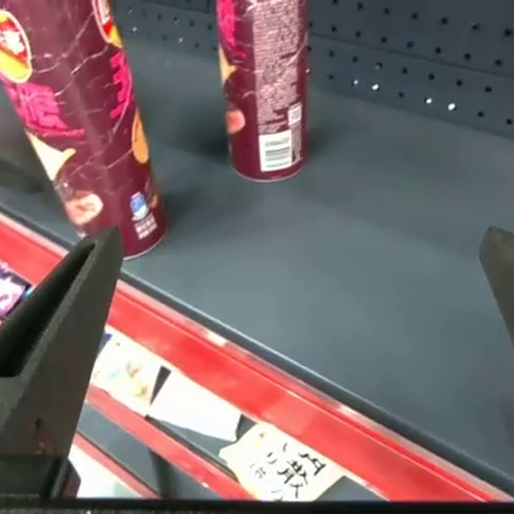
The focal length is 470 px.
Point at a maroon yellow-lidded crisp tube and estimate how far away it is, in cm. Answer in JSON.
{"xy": [52, 44], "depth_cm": 21.2}
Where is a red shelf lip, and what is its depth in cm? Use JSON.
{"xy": [400, 470], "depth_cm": 23.8}
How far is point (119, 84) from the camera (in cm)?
24.8
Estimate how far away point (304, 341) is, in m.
0.276
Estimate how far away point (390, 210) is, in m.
0.346
